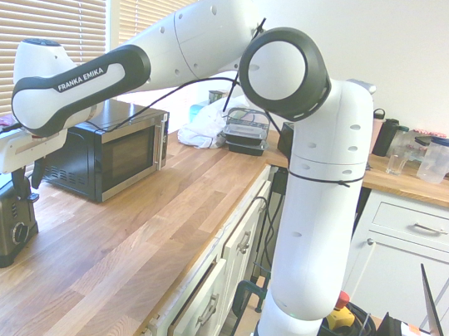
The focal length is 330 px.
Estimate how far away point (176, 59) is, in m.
0.487
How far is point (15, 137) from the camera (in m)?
0.643
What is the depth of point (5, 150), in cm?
63.1
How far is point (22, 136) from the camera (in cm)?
65.9
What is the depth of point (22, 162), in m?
0.693
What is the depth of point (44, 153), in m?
0.753
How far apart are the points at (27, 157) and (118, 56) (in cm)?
35.0
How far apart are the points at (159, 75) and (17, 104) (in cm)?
23.7
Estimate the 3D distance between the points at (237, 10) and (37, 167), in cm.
56.9
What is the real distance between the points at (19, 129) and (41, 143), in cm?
7.2
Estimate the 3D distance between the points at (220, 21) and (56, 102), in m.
0.278
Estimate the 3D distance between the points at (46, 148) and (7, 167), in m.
0.117
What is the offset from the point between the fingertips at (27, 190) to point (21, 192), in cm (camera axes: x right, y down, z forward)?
0.3, 0.4, -3.9
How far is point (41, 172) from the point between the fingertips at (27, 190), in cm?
5.3
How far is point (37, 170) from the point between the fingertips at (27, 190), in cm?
5.4
